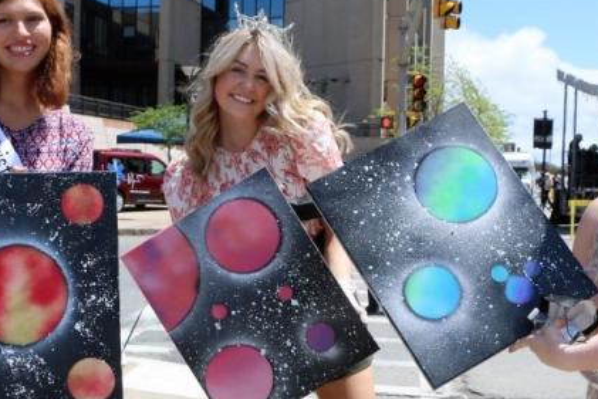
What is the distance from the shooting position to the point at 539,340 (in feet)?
8.52

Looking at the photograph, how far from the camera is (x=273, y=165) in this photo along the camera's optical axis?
335 cm

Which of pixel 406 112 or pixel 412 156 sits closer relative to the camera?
pixel 412 156

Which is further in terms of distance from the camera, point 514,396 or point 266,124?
point 514,396

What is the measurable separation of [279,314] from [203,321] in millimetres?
202

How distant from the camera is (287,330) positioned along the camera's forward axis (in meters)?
2.95

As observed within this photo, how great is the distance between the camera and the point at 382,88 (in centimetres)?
6948

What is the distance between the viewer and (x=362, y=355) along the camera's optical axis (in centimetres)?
299

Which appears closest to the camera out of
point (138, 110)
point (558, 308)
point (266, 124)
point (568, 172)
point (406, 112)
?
point (558, 308)

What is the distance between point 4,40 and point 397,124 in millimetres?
31887

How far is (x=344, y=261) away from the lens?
333 cm

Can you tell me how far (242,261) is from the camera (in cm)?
296

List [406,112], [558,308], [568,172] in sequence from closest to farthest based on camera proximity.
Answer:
[558,308]
[406,112]
[568,172]

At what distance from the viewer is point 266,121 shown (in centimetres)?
340

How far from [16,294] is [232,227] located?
0.60 meters

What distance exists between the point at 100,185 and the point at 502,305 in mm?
1028

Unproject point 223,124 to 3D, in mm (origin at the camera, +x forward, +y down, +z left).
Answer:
(3433, -230, 232)

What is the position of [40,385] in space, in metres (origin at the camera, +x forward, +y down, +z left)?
(2.70, 0.46, 0.64)

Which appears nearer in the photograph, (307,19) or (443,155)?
(443,155)

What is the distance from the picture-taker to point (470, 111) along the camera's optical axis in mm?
3052

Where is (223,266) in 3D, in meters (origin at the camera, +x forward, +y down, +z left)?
(2.94, 0.18, 0.20)

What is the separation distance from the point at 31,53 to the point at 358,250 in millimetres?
1016

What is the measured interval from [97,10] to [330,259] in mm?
69338
